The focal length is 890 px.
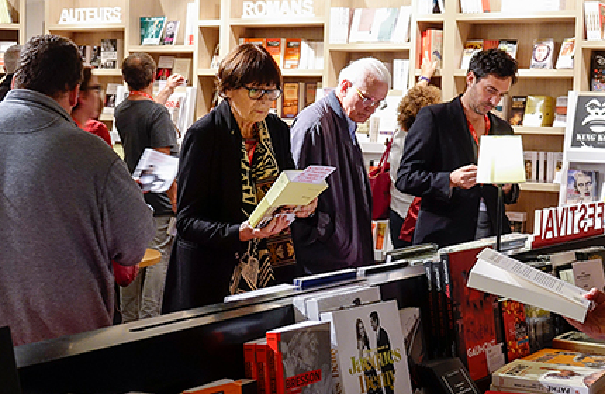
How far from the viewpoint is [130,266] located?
2.54 metres

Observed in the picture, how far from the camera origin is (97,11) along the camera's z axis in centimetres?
889

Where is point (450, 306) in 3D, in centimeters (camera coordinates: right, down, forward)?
(40, 30, 240)

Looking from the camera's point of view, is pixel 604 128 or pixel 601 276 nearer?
pixel 601 276

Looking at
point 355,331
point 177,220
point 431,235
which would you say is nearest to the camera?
point 355,331

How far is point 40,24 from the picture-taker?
9435 mm

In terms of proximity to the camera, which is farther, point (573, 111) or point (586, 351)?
point (573, 111)

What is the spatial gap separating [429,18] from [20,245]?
5.02 metres

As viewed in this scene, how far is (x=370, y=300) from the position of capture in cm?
213

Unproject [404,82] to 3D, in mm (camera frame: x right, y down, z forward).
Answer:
(810, -910, 7016)

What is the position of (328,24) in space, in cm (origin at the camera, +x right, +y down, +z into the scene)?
(21, -140, 721)

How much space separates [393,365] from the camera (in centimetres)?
211

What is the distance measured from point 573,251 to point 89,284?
69.1 inches

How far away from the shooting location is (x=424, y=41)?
6.80 meters

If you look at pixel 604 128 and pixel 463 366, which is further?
pixel 604 128

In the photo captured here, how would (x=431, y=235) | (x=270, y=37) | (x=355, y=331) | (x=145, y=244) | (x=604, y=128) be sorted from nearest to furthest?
(x=355, y=331), (x=145, y=244), (x=431, y=235), (x=604, y=128), (x=270, y=37)

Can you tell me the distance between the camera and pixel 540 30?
22.0ft

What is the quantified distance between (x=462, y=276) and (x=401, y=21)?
4.78m

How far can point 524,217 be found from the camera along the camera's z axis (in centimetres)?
676

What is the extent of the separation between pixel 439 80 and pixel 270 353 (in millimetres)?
5393

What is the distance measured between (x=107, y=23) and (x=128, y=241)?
6715 mm

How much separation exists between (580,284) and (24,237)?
1.83 m

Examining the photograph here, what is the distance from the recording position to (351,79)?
11.6 ft
